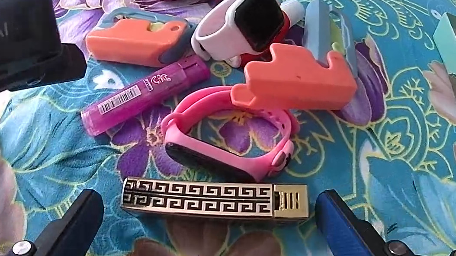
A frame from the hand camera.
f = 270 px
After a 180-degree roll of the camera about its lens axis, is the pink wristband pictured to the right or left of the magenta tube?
left
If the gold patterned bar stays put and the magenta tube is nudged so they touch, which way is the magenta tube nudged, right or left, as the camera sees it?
right
